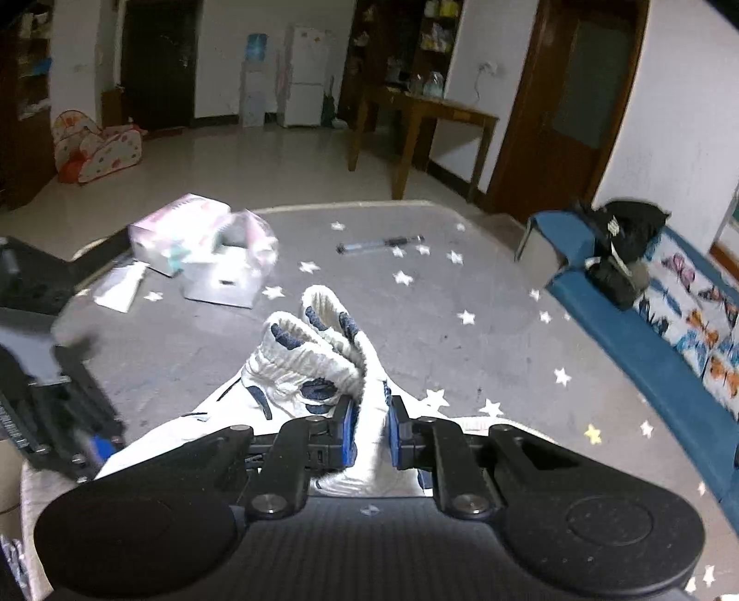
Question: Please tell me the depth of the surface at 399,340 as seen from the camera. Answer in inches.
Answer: About 14.7 in from the camera.

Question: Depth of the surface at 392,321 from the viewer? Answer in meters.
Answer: About 0.394 m from the camera.

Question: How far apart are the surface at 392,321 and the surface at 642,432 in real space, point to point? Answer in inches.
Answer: It's about 14.0 in.

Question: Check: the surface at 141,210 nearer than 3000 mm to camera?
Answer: Yep

